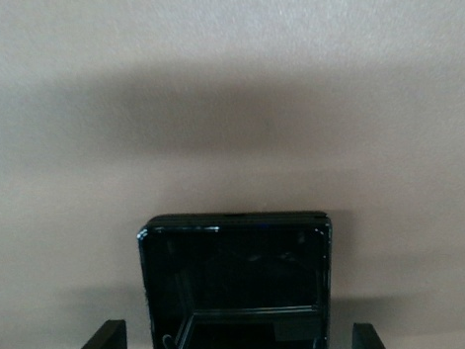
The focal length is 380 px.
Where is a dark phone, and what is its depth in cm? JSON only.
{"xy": [238, 283], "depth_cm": 14.5}
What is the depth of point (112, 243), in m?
0.152
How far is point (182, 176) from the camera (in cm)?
14.3
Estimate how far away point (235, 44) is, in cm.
12.8
